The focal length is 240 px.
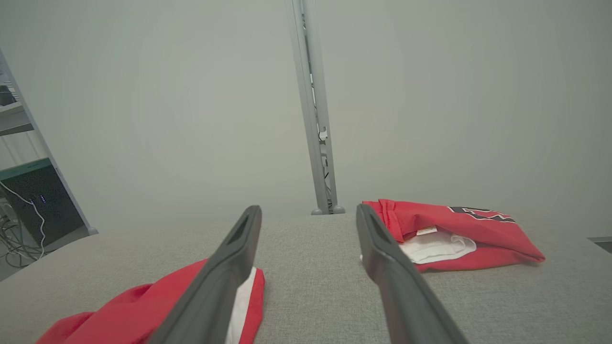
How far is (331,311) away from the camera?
0.812ft

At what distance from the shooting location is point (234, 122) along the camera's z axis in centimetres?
70.9

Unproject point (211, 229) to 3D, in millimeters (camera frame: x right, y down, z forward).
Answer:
(-197, 81, 491)

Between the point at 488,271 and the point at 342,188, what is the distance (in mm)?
508

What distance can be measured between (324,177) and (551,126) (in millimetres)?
626

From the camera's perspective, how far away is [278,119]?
0.689 meters

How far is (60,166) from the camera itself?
2.828 feet

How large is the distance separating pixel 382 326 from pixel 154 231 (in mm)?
513

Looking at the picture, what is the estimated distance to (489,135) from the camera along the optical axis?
63.0 centimetres

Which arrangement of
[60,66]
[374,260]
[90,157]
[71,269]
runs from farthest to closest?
[90,157] → [60,66] → [71,269] → [374,260]

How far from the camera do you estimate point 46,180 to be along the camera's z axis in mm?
1443

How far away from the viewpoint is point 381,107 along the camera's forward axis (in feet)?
2.115

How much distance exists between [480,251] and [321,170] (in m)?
0.503

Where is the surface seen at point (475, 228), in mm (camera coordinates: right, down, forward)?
(213, 47, 289)

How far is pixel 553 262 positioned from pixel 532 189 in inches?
21.36

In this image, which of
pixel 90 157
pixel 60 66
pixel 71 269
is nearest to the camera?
pixel 71 269

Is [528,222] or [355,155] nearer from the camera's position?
[528,222]

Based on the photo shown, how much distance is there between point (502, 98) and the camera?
1.940 feet

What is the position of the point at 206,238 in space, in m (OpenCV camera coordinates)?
(-0.188, 0.090, 0.447)

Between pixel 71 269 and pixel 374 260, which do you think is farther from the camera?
pixel 71 269

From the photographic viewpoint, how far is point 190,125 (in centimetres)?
73.1

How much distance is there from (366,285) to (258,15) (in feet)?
2.211
